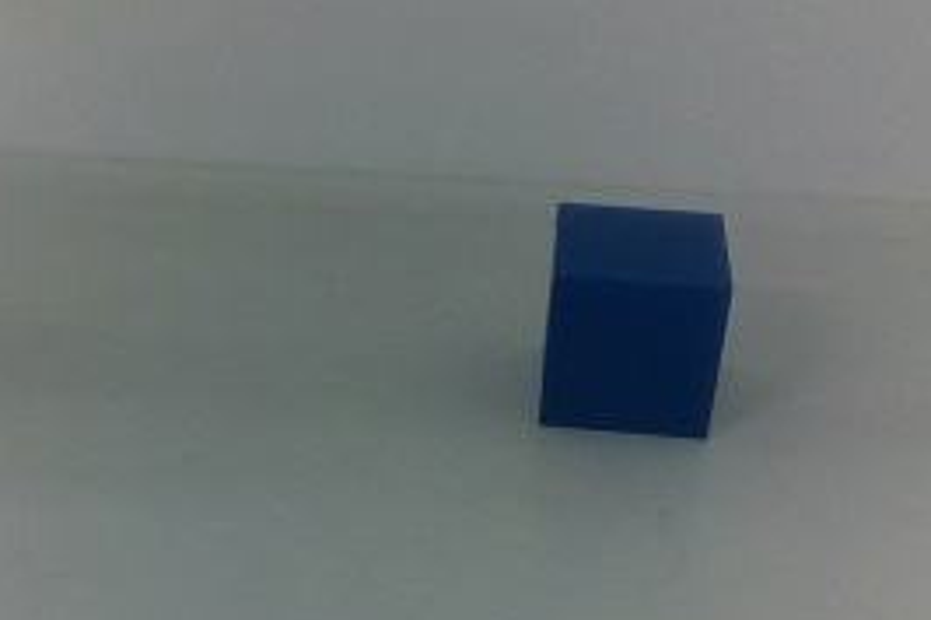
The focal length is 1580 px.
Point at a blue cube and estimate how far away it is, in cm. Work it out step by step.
Pixel: (638, 271)
Edges: (628, 429), (647, 212)
Size in pixels = √((647 - 628)² + (429 - 212)²) = 218 px
Physical size ≈ 6.4 cm
Distance = focal length · physical size / size in pixels = 1580 · 6.4 / 218 = 46.4 cm
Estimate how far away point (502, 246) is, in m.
0.590
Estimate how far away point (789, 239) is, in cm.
60.6
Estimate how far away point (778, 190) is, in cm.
64.0
